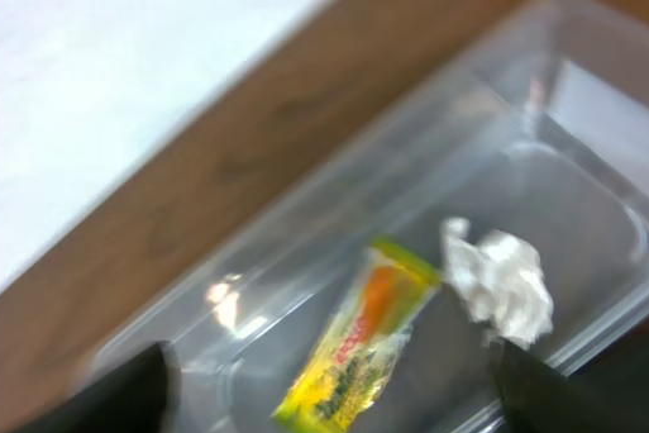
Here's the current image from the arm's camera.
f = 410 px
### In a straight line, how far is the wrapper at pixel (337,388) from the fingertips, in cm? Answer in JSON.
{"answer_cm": 16}

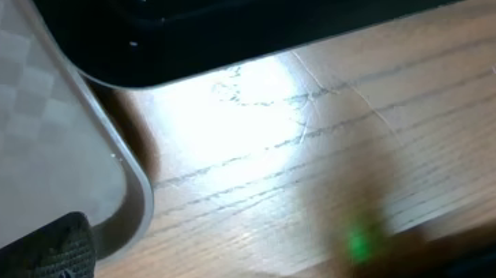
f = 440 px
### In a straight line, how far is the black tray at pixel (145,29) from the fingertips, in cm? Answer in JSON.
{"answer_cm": 13}

